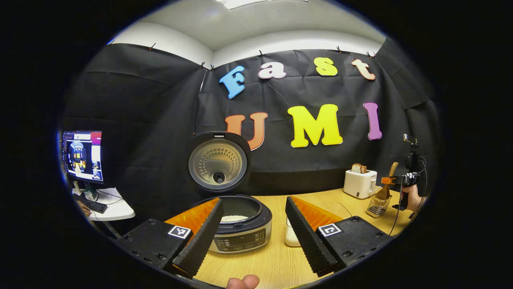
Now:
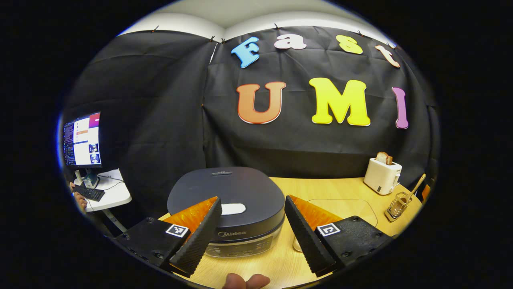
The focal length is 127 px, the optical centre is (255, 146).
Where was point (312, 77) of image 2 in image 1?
[290, 106]
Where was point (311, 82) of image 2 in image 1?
[289, 111]
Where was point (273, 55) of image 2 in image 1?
[257, 86]
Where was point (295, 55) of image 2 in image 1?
[276, 84]
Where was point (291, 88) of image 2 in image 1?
[272, 117]
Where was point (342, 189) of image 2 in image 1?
[324, 200]
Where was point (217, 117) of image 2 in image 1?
hidden
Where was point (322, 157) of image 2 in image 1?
[303, 176]
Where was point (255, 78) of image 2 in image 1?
[241, 108]
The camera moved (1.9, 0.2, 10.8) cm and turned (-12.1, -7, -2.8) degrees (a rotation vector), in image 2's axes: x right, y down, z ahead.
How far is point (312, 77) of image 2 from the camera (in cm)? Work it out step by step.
Same point in image 1: (290, 106)
Lens distortion: too large to triangulate
Depth by eye: about 55.6 cm
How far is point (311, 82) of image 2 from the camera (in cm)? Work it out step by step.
Same point in image 1: (289, 111)
Lens distortion: too large to triangulate
Depth by eye: about 56.6 cm
